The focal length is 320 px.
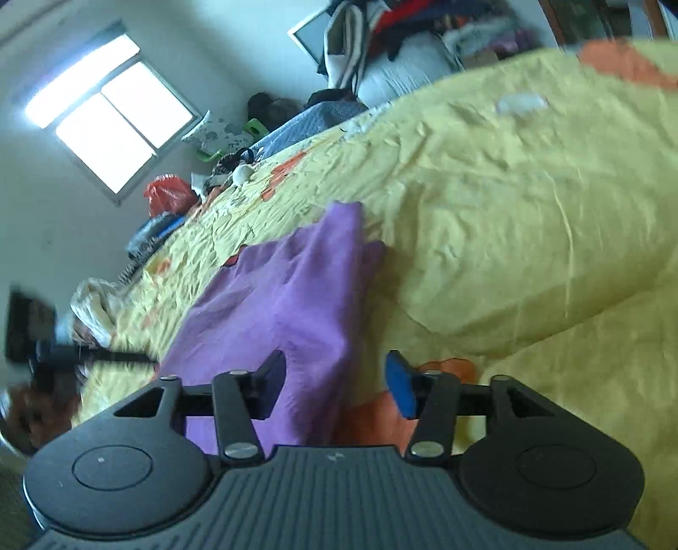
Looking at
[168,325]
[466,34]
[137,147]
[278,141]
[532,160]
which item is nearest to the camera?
[532,160]

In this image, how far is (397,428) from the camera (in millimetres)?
140

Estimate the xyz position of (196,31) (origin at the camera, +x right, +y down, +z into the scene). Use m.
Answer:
(-1.357, -2.447, 2.059)

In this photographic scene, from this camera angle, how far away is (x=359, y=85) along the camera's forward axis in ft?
5.26

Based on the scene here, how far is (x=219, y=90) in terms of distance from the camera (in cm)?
242.2

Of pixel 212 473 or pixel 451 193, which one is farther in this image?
pixel 451 193

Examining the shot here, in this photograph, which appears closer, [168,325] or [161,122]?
[168,325]

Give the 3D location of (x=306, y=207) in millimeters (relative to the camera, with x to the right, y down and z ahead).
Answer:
(-41, -99, 387)

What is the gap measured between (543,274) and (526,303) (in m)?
0.02

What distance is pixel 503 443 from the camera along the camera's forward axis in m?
0.05

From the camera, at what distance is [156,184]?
154.9 centimetres

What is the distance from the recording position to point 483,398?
8.2 centimetres

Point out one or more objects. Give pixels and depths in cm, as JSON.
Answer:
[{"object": "red bag", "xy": [168, 193], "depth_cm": 152.3}]

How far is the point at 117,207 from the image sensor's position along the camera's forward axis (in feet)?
6.35

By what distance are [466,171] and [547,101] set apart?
126 millimetres

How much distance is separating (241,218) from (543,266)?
531 mm

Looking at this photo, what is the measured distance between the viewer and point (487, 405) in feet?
0.26
